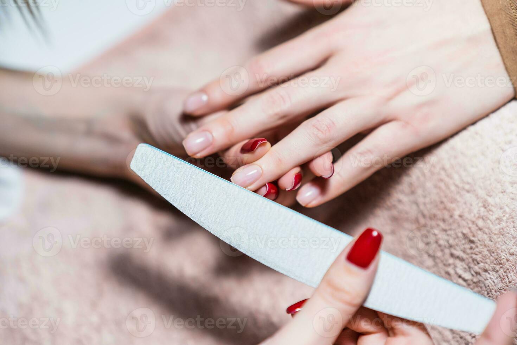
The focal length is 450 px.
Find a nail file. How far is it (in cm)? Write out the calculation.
Pixel: (304, 244)
Opposite edges: (131, 164), (485, 325)
Span in pixels = sqrt((485 - 131)^2 + (325 - 164)^2) = 389 px
Actual span: about 17.0 cm
Distance from the camera = focal length * actual span / span in pixels = 450 * 17.0 / 389 = 19.7 cm
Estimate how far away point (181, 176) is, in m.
0.202
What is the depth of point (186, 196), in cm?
20.3
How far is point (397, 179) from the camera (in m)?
0.279
